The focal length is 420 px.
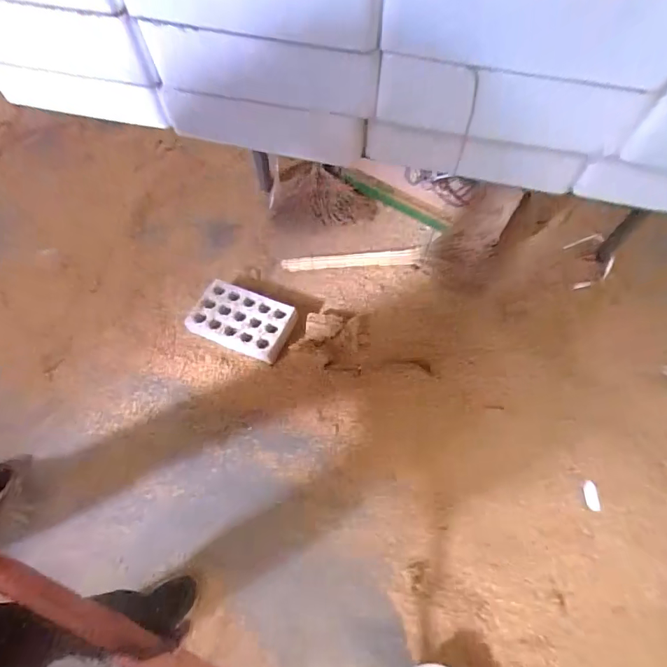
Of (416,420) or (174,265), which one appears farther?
(174,265)

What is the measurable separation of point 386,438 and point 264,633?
0.512m

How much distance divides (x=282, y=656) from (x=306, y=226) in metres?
1.181

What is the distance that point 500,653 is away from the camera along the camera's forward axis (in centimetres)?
82.8

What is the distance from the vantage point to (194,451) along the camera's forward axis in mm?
1097

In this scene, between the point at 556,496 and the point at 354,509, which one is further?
the point at 354,509

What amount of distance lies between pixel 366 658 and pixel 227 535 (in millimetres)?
405

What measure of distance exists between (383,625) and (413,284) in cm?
89.5

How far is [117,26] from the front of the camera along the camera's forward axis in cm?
39.1

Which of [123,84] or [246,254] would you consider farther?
[246,254]

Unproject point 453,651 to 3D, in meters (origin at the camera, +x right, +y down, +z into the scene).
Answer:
(0.246, 0.652, 0.859)

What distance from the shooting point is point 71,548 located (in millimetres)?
987

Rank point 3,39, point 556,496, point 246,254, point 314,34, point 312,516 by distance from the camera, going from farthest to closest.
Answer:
point 246,254, point 312,516, point 556,496, point 3,39, point 314,34

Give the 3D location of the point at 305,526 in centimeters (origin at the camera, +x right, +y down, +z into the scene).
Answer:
(-6.9, 47.5, 103.4)

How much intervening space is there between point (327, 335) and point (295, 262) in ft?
0.908

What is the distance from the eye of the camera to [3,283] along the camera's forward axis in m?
1.321

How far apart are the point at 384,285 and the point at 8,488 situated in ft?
3.789

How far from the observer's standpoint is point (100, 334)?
1261 mm

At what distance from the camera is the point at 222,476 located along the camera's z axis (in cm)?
107.4

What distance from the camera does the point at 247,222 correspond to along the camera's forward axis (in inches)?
58.88

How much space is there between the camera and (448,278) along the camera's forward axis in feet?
4.238

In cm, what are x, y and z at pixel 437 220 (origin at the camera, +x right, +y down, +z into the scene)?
(33.8, -36.8, 137.2)

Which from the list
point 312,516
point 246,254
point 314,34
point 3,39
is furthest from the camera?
point 246,254
